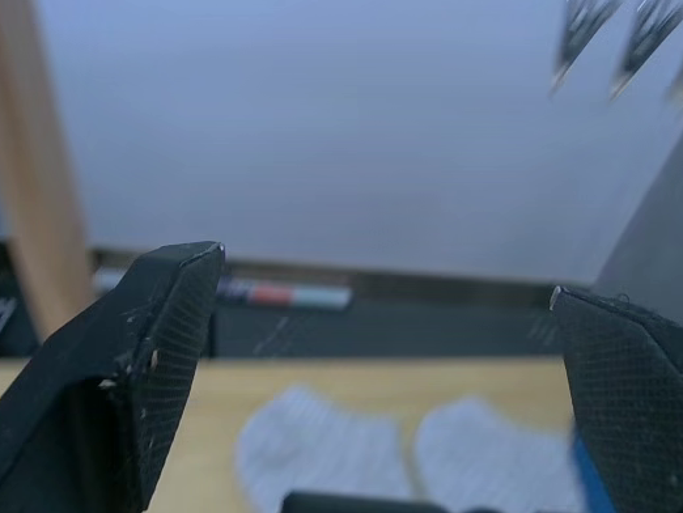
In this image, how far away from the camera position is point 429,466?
26.8 centimetres

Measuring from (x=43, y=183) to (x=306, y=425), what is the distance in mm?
193

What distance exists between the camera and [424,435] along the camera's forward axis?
28.3 centimetres

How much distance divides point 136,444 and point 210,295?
3.4 centimetres

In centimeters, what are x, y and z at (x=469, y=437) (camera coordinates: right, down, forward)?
(7.0, 10.0, 27.9)

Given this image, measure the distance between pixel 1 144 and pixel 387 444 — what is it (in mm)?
248

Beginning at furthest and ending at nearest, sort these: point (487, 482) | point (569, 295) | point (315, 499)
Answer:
1. point (487, 482)
2. point (569, 295)
3. point (315, 499)

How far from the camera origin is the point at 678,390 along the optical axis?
0.067 m

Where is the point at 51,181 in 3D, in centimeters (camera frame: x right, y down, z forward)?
(-15.8, -4.1, 28.3)

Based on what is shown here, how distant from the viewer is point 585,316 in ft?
0.306

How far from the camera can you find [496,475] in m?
0.262

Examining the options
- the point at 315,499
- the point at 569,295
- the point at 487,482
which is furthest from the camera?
the point at 487,482

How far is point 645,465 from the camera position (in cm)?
7.1

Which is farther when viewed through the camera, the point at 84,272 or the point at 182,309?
the point at 84,272

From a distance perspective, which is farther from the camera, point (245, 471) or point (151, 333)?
point (245, 471)

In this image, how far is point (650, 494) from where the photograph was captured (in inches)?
2.73

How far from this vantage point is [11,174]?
0.864ft

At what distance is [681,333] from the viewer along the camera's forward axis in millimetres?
75

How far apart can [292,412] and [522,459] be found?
0.127 metres

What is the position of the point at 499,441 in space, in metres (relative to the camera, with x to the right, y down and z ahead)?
(0.086, 0.101, 0.276)

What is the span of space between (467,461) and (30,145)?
0.281 meters
